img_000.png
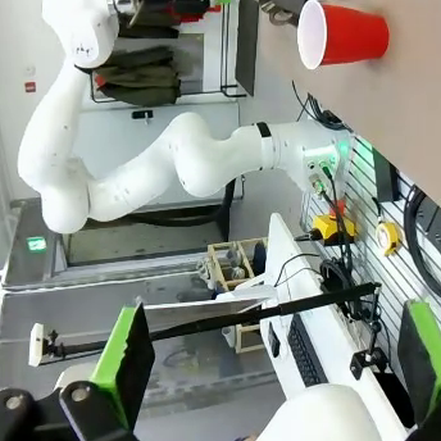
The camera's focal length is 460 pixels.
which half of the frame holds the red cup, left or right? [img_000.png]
right

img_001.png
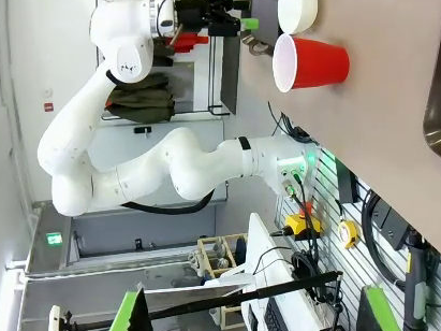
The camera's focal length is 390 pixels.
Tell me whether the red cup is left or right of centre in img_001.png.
right

